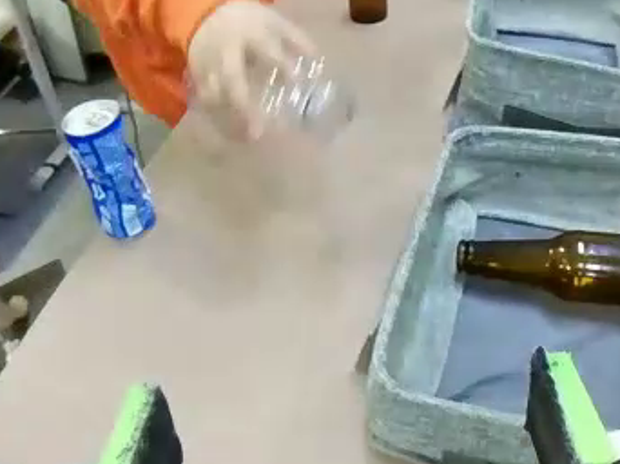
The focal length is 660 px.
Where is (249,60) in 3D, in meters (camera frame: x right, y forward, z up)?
(-0.048, 0.499, 0.133)

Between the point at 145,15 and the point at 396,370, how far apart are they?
409 mm

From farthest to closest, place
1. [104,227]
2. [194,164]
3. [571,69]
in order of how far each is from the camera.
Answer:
[194,164], [104,227], [571,69]

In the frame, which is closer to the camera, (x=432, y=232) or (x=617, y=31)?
(x=432, y=232)

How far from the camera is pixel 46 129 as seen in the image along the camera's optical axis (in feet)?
8.174

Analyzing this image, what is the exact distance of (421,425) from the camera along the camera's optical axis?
36.2 cm

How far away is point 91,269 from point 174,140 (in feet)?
0.659

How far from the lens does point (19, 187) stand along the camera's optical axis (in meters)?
2.234

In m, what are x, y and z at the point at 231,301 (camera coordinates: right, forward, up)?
(-0.064, 0.532, -0.057)

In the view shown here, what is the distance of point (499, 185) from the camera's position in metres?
0.559

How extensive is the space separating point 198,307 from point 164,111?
52.1 centimetres

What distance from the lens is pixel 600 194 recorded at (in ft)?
1.749

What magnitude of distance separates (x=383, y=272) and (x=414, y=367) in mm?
115

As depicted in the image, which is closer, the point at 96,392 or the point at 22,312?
the point at 96,392

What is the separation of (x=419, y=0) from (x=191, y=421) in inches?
27.47

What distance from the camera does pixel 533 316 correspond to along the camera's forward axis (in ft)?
1.561

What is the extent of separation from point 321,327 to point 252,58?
0.215m

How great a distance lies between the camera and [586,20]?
2.497ft

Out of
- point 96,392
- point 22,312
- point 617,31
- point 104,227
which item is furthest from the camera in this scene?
point 22,312

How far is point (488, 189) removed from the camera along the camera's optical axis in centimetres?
56.1

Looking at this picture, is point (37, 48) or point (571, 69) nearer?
point (571, 69)

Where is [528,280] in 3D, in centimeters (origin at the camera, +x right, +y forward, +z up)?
(16.4, 47.5, -3.7)

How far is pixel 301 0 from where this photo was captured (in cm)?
95.6
